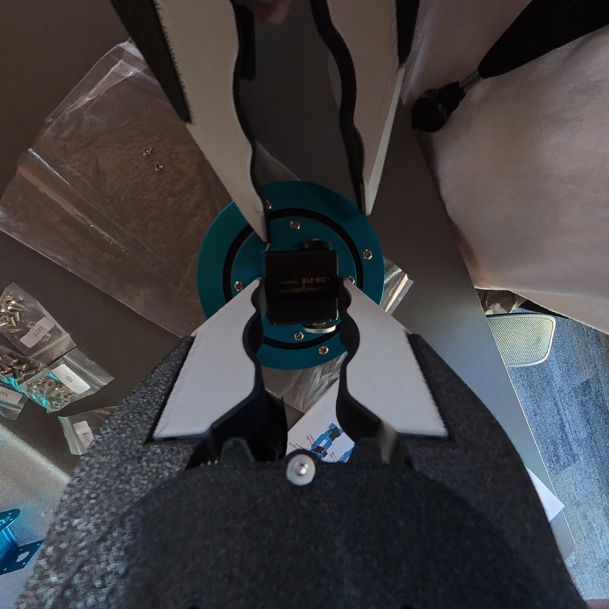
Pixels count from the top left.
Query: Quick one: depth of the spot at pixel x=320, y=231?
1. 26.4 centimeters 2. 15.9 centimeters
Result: 2
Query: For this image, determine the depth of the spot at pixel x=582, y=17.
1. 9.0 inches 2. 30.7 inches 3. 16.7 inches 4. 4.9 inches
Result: 4
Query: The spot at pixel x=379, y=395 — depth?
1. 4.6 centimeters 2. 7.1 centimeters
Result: 2
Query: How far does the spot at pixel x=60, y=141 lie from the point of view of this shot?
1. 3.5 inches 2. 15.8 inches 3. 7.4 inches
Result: 3
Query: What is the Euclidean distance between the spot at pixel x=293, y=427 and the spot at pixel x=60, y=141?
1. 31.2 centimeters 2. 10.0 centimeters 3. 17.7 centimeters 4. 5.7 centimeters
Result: 1
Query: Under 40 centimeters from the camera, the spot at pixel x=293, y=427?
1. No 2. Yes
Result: 2
